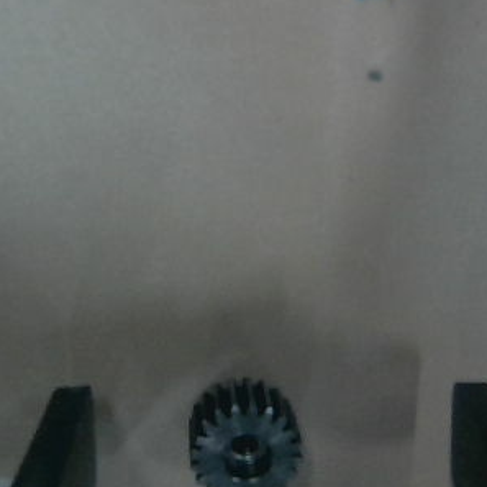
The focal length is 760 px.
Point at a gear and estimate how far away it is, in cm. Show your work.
Position in the image: (245, 438)
Endpoints: (191, 447), (298, 435)
Size in pixels = √((298 - 191)² + (447 - 435)²) = 108 px
Actual size ≈ 2.1 cm
Distance = focal length × actual size / size in pixels = 760 × 2.1 / 108 = 14.8 cm
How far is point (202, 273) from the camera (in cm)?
14.9
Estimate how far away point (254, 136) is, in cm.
14.4
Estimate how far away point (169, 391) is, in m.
0.15
